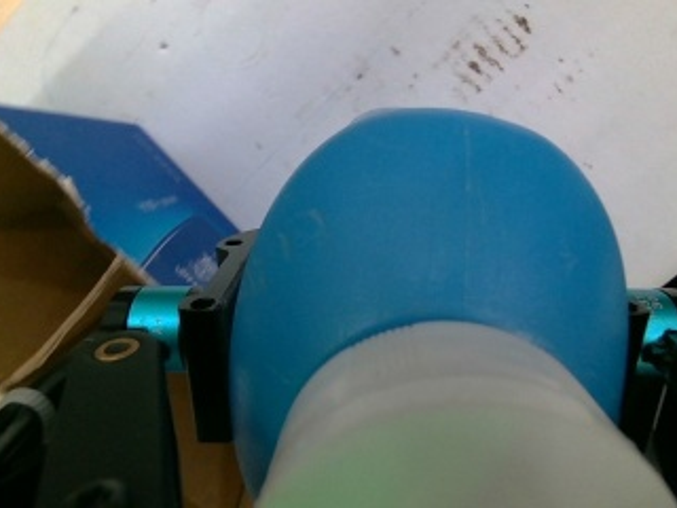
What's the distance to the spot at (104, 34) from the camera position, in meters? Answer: It's roughly 0.349 meters from the lens.
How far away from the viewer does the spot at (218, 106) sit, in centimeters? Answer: The depth is 35.7 centimeters.
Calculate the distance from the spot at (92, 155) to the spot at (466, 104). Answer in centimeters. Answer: Somewhere around 25.8 centimeters.
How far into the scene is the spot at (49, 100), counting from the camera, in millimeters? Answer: 361 millimeters.
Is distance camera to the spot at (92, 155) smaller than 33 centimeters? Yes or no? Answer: yes
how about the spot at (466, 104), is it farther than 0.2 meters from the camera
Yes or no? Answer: yes
